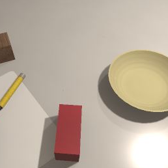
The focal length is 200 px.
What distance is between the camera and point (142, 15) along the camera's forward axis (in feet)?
1.910

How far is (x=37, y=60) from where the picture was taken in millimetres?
467

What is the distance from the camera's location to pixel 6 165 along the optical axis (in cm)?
32.5

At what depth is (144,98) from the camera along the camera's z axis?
42.0 cm

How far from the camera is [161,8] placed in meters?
0.604

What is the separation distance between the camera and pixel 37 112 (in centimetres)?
38.8
